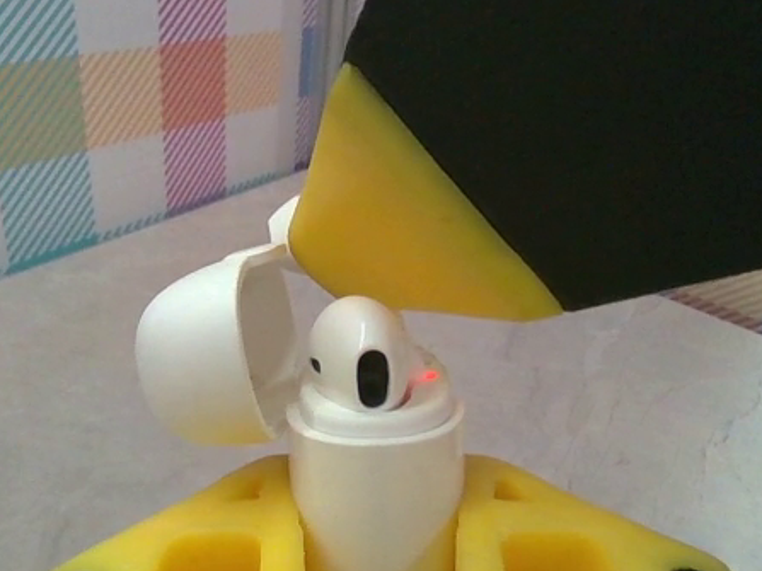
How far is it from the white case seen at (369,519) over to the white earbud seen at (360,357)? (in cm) ~1.6 cm
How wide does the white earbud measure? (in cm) ~1.2 cm
